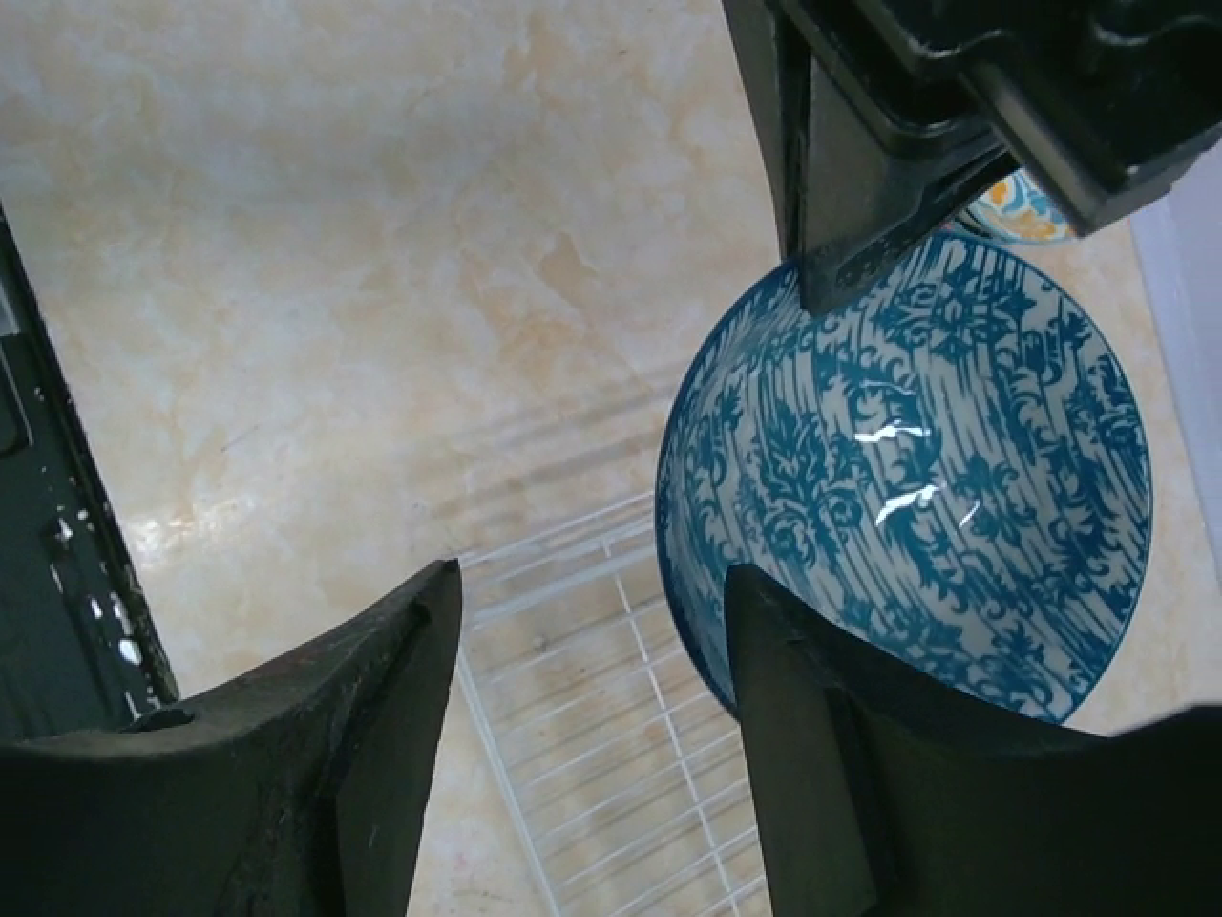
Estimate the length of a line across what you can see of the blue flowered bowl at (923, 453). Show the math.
True size ~ 11.3 cm
Edges: (660, 467), (1151, 482)
Apparent size = sqrt((1151 - 660)**2 + (482 - 467)**2) = 491 px
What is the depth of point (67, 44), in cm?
33.3
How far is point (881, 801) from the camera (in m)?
0.066
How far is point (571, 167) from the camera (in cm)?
41.5
